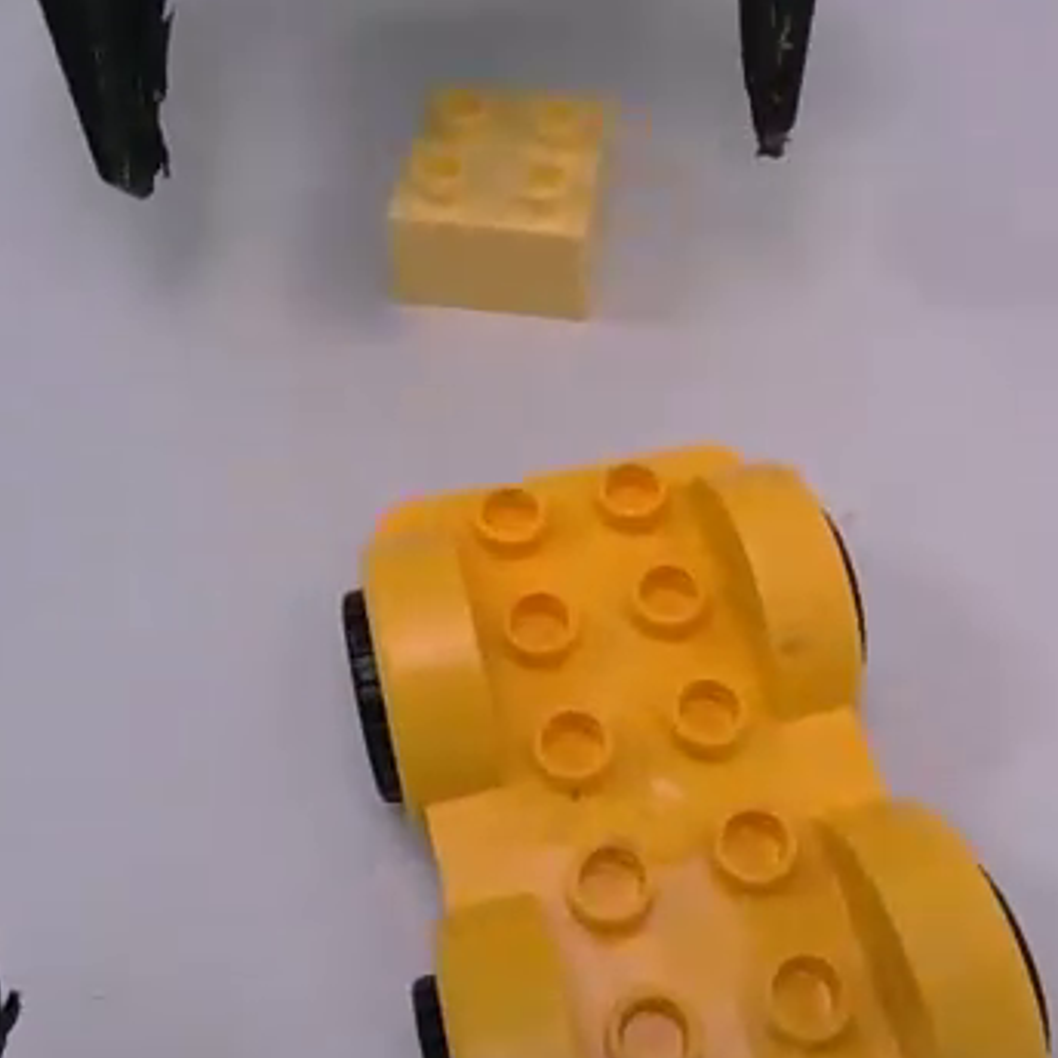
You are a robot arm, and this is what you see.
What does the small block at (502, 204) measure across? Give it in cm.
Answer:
3.3 cm.
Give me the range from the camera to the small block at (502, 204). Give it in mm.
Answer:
194 mm.
